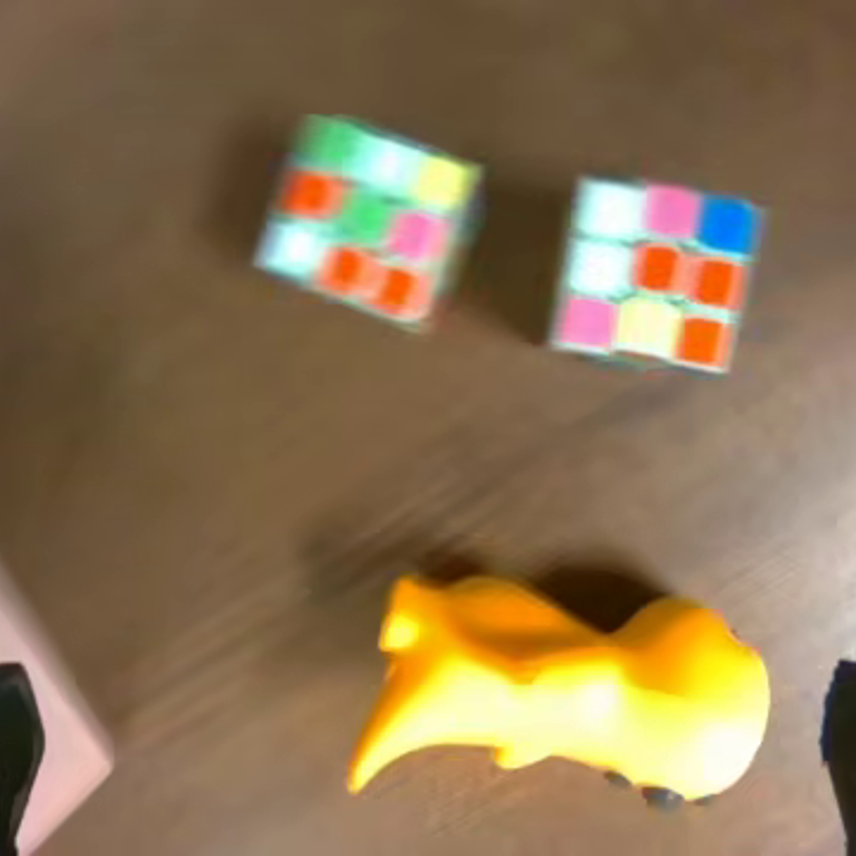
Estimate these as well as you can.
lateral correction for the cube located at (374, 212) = left
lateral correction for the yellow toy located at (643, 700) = right
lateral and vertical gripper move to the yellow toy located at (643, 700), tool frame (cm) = right: 7.4 and down: 11.4
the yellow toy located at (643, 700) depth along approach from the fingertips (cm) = 11.9
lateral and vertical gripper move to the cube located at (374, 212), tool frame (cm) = left: 1.4 and up: 2.9
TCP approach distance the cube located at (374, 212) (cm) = 19.1
